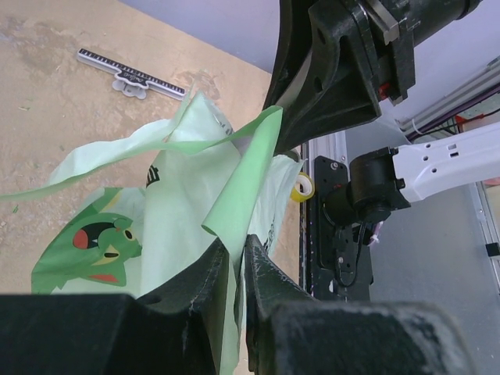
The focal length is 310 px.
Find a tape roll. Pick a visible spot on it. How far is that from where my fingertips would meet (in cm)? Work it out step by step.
Where the fingertips would meet: pixel (237, 241), depth ≈ 14.8 cm
Tape roll: pixel (298, 195), depth ≈ 49.2 cm
Forward = object depth - fingertip depth = 49.2 - 14.8 = 34.4 cm
Right of the fingertips ≈ 7.9 cm
Down from the fingertips ≈ -1.6 cm
Total distance = √(forward² + right² + down²) = √(34.4² + 7.9² + (-1.6)²) = 35.3 cm
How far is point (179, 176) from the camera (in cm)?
19.8
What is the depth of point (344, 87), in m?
0.179
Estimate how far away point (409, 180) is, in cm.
36.8
